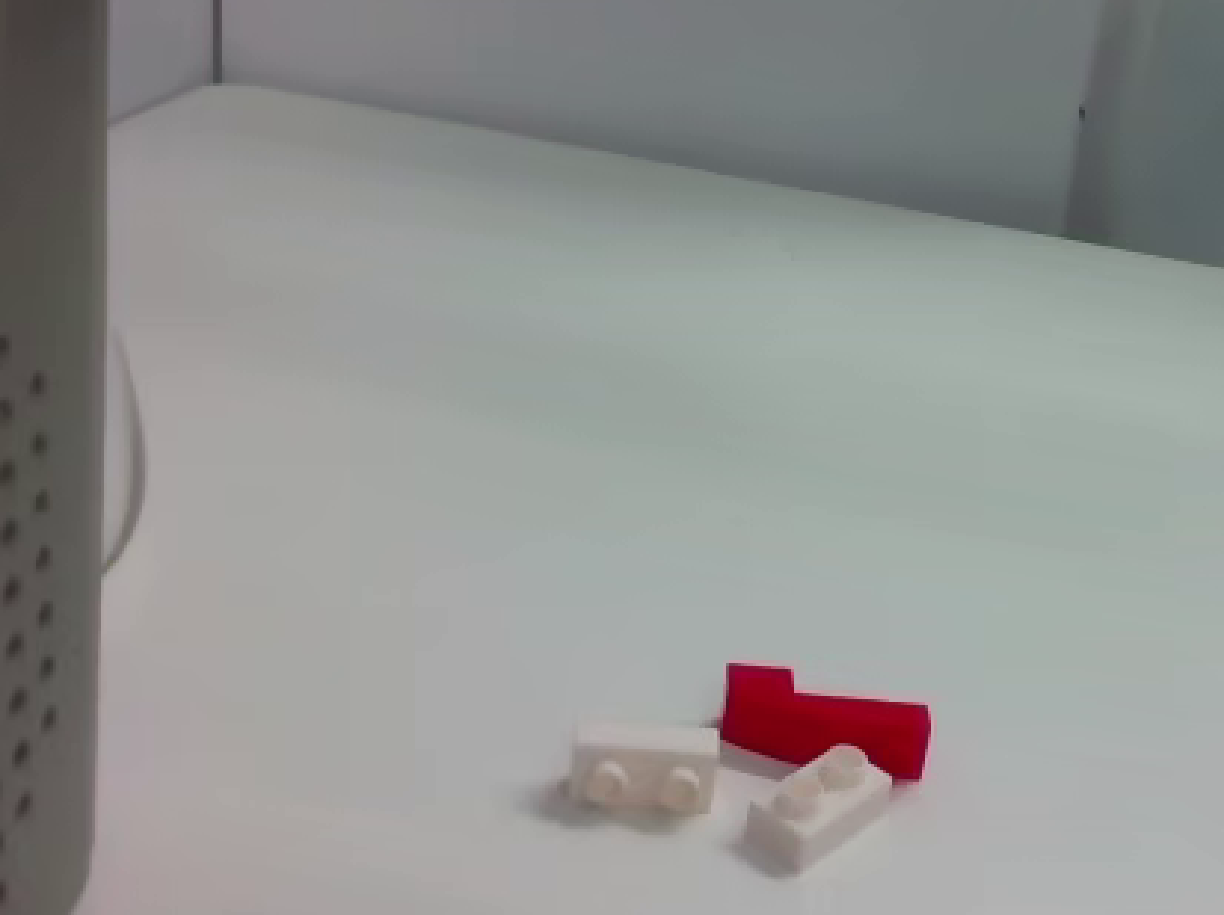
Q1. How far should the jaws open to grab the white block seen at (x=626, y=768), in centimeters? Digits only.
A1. 1.7

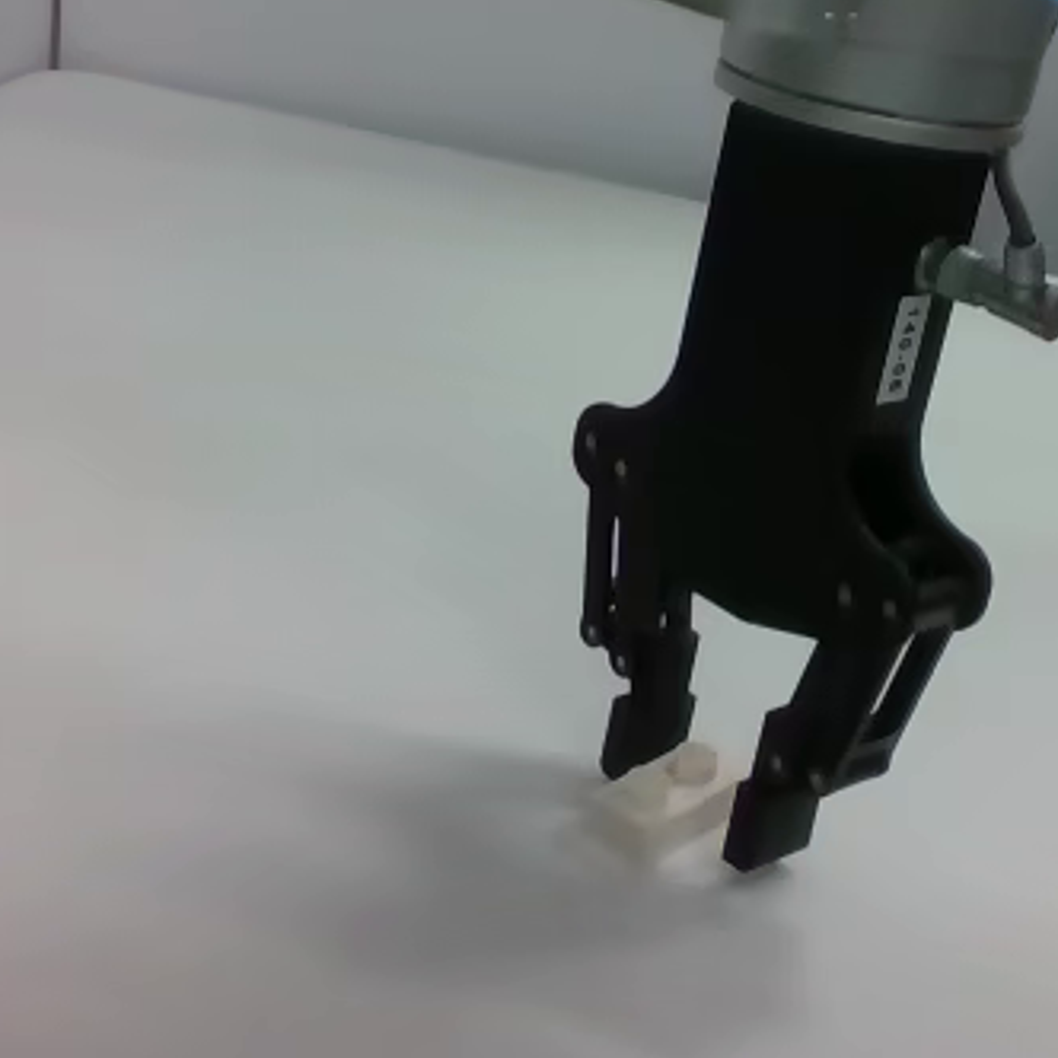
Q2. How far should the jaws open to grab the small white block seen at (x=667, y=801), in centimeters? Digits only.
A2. 1.7

